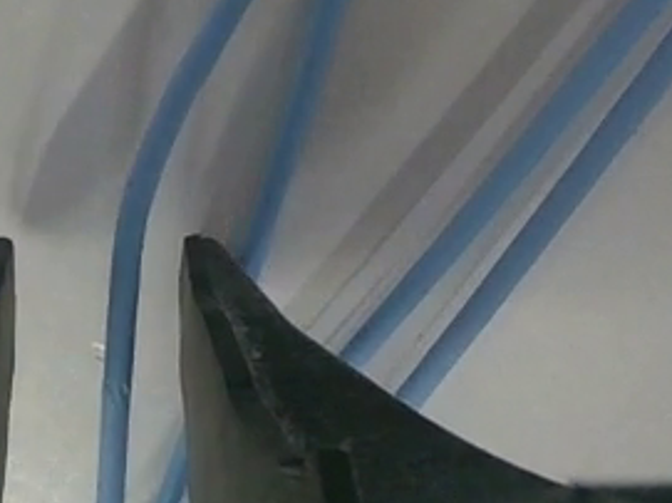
**How much greater is the camera distance to the point at x=179, y=244 than to the point at x=494, y=484?
A. 42 millimetres
B. 75 millimetres**
B.

**What's the distance to the point at x=355, y=87 from the camera position?
A. 67 millimetres
B. 299 millimetres
C. 32 millimetres
D. 142 millimetres**
D.

**So which is further, the point at x=633, y=363 or the point at x=199, y=400?
A. the point at x=633, y=363
B. the point at x=199, y=400**
A.

**Check whether the distance from the camera to the point at x=375, y=187 exceeds 200 millimetres.
A. No
B. Yes**
A.

**Tell me how far into the scene the point at x=643, y=427 sits, measured from the camera.
A. 108 millimetres
B. 73 millimetres
C. 49 millimetres
D. 159 millimetres**
D.

